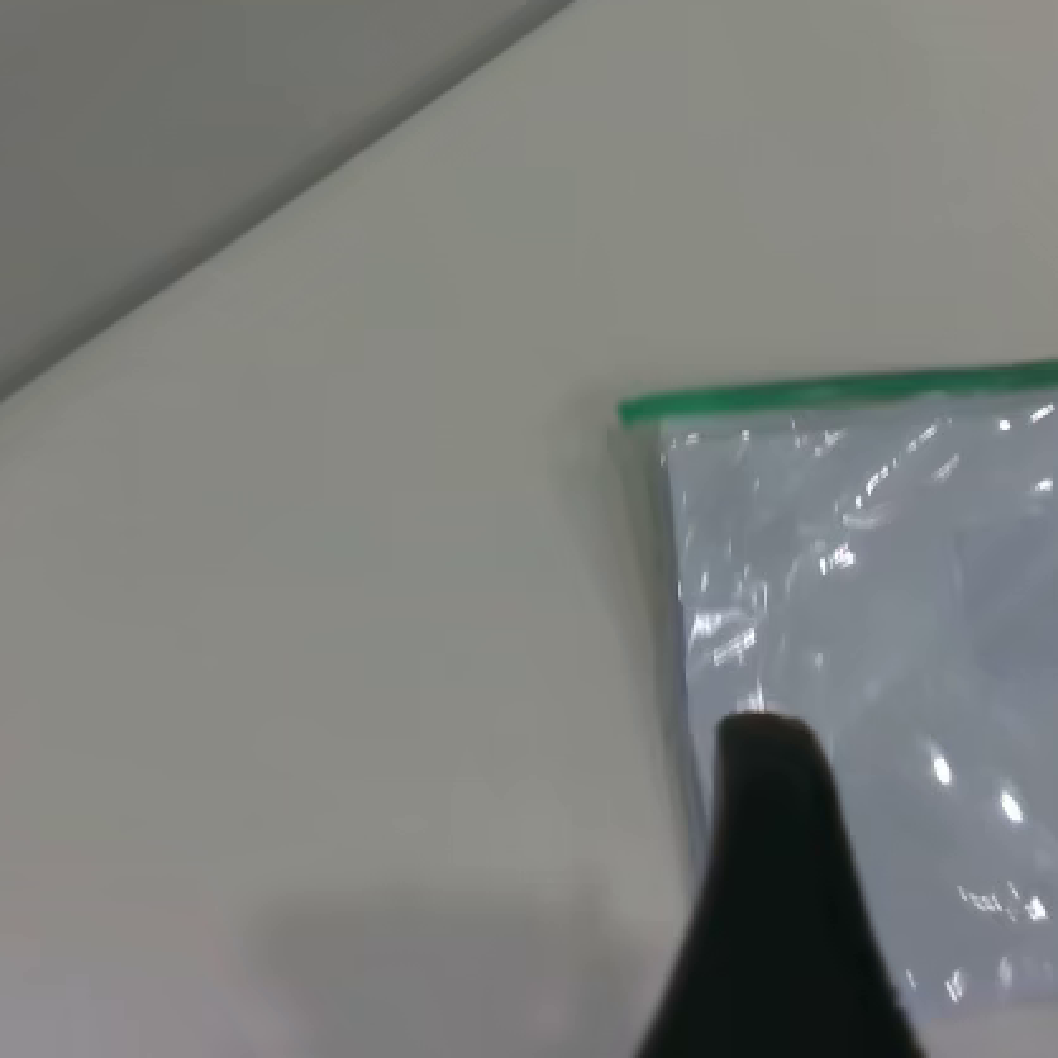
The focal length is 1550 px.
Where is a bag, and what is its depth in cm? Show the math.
Pixel: (1008, 656)
Edge pixels: (973, 370), (1037, 1002)
Span in the image = √((1037 - 973)² + (1002 - 370)²) = 635 px
Actual span ≈ 23.8 cm
Distance = focal length × actual span / span in the image = 1550 × 23.8 / 635 = 58.1 cm
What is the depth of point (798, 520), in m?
0.60
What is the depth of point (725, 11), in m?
0.67
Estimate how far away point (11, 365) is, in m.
0.61
